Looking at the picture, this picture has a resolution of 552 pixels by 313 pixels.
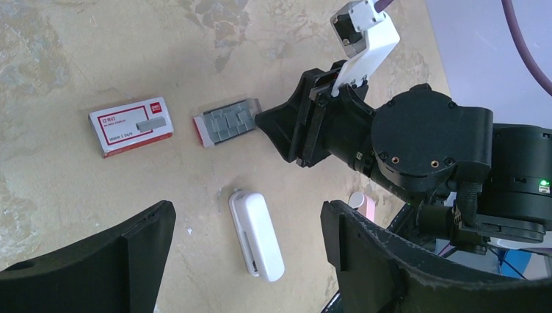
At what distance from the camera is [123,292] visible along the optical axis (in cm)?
9.4

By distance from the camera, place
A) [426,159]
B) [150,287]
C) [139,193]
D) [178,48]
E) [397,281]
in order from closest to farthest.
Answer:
[397,281] < [150,287] < [426,159] < [139,193] < [178,48]

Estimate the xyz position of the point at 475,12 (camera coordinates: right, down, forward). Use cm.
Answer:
(40.8, -29.5, 64.6)

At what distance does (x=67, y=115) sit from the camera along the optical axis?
26.9cm

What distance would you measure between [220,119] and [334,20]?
0.527ft

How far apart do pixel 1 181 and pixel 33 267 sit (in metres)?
0.24

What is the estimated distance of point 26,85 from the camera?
0.826 feet

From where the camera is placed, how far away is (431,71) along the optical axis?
27.75 inches

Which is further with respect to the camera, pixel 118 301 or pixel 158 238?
pixel 158 238

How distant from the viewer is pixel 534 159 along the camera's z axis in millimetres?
221

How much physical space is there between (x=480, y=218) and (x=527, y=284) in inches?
8.74

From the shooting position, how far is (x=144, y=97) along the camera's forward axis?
1.024ft

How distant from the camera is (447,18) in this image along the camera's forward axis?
688 millimetres

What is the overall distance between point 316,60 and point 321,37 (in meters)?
0.04

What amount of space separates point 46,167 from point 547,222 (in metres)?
0.38

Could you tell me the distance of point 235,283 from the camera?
0.37 metres

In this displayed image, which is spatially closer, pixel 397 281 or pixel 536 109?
pixel 397 281

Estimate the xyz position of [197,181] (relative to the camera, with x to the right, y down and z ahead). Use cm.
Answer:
(-8.7, 2.8, 34.4)

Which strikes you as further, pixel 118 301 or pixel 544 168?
pixel 544 168

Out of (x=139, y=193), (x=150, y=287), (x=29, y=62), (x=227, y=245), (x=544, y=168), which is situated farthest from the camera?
(x=227, y=245)

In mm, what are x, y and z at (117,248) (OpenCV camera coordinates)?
(-46, 27, 90)

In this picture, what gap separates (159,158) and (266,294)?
0.22 m

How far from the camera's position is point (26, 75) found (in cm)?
25.2
